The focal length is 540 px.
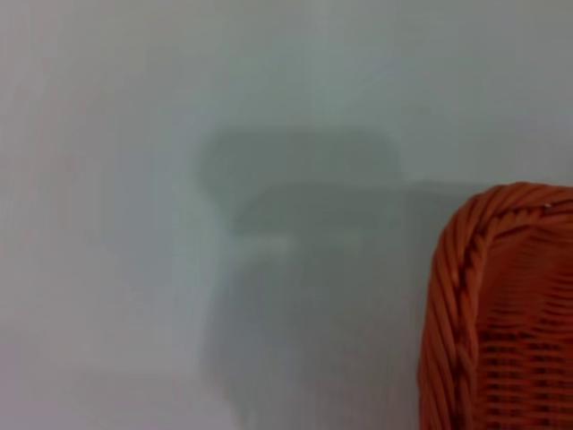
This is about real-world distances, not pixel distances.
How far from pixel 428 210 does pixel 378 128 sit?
0.049 m

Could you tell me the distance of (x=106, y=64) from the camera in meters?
0.279

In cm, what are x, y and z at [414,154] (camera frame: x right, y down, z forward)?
(6.8, -3.2, 27.8)

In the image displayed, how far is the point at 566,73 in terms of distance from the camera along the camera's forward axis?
297mm

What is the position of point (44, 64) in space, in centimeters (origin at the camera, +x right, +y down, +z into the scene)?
(-11.9, -7.7, 27.9)

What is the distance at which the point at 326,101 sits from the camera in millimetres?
283

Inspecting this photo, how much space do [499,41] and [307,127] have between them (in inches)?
4.67

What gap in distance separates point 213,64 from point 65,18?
0.080 meters

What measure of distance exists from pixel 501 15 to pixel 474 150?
8.5 centimetres

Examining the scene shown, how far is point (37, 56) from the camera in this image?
0.918ft

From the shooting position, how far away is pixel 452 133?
11.14 inches

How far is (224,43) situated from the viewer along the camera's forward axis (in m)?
0.288

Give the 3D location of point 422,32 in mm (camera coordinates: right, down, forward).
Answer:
(77, -101, 299)

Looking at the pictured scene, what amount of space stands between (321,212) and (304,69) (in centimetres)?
7.9

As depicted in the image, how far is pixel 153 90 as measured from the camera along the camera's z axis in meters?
0.278

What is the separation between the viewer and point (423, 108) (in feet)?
0.938

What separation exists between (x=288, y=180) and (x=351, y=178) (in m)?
0.031

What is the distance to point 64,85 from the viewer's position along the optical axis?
276mm
